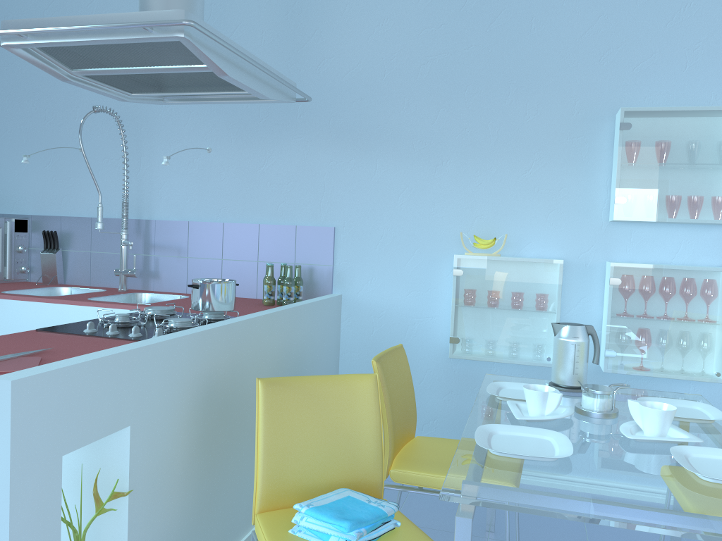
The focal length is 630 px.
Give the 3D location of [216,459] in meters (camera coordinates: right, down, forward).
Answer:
(-0.43, 0.56, 1.86)

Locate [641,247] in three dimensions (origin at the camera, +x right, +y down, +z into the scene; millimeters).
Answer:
(1183, -97, 2640)

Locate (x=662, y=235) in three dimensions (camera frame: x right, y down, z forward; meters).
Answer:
(1.26, -0.15, 2.62)

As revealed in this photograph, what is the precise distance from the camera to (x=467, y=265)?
2.68 m

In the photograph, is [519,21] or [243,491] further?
[519,21]

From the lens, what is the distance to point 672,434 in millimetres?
1641

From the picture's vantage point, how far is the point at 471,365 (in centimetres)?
285

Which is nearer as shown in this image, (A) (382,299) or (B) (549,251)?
(B) (549,251)

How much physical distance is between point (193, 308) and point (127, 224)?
46.7 inches

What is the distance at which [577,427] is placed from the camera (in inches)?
66.9

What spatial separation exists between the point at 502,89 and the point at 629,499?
1986 millimetres

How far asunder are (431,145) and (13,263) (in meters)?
2.30

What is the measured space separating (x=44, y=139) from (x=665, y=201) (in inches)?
123

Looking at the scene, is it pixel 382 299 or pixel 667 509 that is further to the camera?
pixel 382 299

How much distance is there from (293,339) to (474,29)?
1.59 metres

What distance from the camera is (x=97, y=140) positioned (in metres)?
3.34

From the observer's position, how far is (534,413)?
1756mm

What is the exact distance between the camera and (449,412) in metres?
2.89

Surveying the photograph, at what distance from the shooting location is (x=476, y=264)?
2670mm

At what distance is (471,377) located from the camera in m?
2.85

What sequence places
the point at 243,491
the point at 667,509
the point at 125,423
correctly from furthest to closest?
the point at 243,491 > the point at 125,423 > the point at 667,509

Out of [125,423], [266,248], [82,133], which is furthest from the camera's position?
[82,133]

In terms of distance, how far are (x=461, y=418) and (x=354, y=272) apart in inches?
33.1
